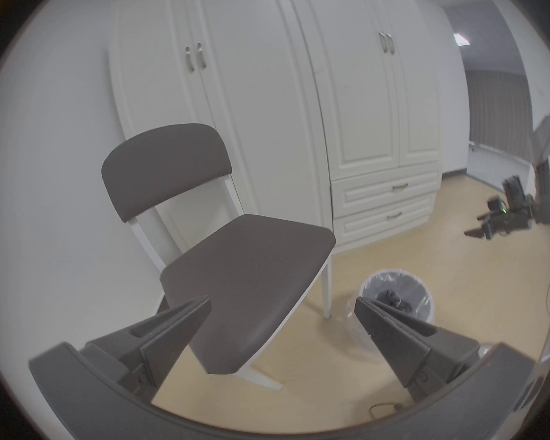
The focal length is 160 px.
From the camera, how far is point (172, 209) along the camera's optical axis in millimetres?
645

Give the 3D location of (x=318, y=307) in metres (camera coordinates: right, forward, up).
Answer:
(0.189, 0.630, -0.387)

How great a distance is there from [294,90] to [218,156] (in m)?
0.369

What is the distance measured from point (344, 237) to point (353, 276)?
0.217 meters

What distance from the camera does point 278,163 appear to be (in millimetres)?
611

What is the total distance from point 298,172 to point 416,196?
0.753 meters

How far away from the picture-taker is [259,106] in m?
0.502

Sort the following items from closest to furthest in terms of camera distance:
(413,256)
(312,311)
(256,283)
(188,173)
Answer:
1. (256,283)
2. (188,173)
3. (312,311)
4. (413,256)

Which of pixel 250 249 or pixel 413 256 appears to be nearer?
pixel 250 249

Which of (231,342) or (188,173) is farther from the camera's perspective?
(188,173)

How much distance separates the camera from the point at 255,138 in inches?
21.94

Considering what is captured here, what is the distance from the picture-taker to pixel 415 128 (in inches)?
21.93

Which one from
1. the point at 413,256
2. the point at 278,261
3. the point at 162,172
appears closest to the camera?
the point at 278,261

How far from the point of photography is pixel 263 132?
548mm

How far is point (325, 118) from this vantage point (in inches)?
21.13

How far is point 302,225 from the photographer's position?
43.0 cm

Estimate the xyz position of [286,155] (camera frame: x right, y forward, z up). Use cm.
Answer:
(4.3, 59.7, 25.4)

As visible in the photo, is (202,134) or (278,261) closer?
(278,261)

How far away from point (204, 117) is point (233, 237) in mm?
452

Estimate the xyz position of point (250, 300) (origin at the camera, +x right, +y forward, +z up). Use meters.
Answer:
(-0.043, 0.260, -0.141)

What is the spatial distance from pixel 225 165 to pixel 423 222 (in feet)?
4.204

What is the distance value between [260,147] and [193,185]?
285 millimetres

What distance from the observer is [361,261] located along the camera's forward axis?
0.788 meters
